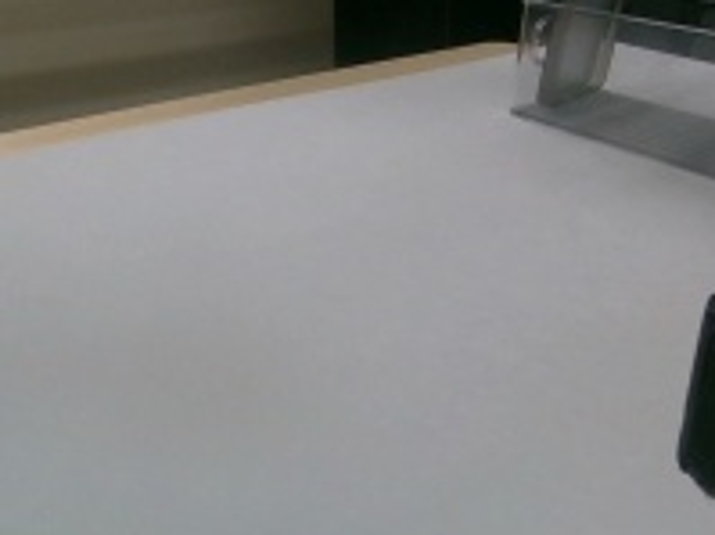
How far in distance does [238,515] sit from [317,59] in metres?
1.853

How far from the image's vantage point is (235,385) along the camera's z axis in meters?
0.256

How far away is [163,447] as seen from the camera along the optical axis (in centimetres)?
22.7

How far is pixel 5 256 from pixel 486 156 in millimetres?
271

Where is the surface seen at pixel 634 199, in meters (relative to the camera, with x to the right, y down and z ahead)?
(0.137, -0.034, 0.419)

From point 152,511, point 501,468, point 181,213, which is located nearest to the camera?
point 152,511

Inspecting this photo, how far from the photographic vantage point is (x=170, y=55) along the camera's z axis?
168.3 centimetres

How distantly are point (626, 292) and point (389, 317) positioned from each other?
0.100m

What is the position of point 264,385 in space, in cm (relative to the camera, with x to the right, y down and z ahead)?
(-3.2, 3.9, 25.7)

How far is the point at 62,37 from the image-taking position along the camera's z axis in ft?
4.937

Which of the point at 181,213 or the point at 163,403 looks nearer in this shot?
the point at 163,403

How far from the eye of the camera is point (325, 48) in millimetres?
1963

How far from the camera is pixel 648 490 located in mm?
231

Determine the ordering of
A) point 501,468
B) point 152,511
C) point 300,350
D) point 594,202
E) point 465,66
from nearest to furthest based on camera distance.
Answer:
point 152,511, point 501,468, point 300,350, point 594,202, point 465,66

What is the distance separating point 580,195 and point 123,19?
1389 mm

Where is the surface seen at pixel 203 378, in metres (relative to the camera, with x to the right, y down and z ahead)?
(-0.053, 0.038, 0.258)

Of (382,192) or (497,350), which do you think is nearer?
(497,350)

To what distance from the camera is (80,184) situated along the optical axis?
15.54 inches

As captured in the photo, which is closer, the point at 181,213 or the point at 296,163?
the point at 181,213

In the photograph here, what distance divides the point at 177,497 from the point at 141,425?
1.34 inches

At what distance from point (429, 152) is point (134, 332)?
0.785 ft

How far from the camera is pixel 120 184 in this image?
1.304 ft

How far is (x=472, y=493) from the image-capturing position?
222mm
